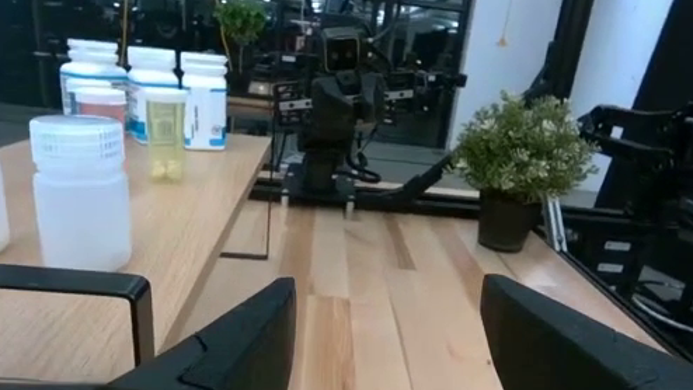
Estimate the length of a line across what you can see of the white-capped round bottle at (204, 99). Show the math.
Real span ≈ 7.3 cm
Edge pixels: (204, 65), (204, 149)
Span in the image = 149 - 65 = 84 px
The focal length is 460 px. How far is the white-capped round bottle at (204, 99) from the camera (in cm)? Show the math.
Distance from the camera = focal length * real span / span in the image = 460 * 7.3 / 84 = 40.0 cm
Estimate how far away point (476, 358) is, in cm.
40.9
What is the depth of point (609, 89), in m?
2.934
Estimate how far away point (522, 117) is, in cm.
60.2
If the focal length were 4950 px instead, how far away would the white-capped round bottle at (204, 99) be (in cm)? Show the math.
Distance from the camera = focal length * real span / span in the image = 4950 * 7.3 / 84 = 430.2 cm
